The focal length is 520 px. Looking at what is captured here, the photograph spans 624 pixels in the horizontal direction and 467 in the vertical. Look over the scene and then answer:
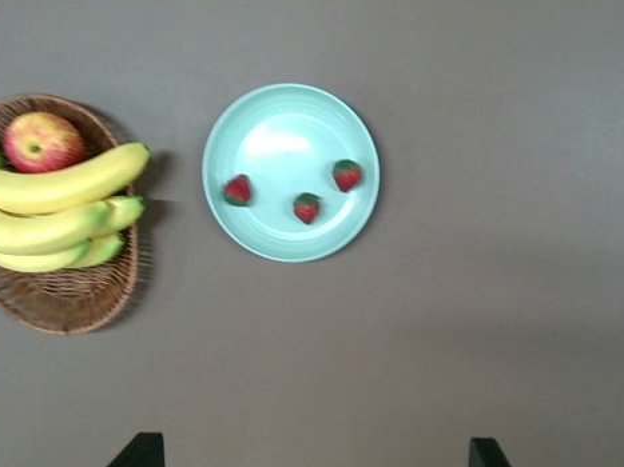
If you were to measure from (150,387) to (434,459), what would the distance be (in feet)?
1.246

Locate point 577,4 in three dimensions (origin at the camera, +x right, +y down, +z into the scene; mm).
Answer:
(289, -249, 557)

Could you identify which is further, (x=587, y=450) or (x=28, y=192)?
(x=587, y=450)

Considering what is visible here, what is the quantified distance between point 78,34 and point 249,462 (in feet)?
1.839

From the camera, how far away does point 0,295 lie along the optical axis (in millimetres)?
645

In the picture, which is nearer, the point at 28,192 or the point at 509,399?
the point at 28,192

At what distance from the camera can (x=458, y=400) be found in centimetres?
62.5

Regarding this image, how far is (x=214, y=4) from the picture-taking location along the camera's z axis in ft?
1.978

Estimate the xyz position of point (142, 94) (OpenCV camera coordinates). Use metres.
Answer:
(-0.195, -0.160, 0.625)

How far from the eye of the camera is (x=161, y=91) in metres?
0.622

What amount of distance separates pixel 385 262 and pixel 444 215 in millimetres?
88

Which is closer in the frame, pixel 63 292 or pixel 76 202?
pixel 76 202

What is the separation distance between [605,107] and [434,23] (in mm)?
213

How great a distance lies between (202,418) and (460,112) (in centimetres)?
49.6

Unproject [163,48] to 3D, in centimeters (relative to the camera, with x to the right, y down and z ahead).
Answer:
(-16.7, -20.9, 61.5)

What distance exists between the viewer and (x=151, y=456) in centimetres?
14.0

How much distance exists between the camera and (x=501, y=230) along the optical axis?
0.595 metres

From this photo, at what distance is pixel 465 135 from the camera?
58.8 cm

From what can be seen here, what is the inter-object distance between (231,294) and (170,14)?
0.328 meters

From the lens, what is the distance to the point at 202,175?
63.0cm

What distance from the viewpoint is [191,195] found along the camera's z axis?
2.080 ft
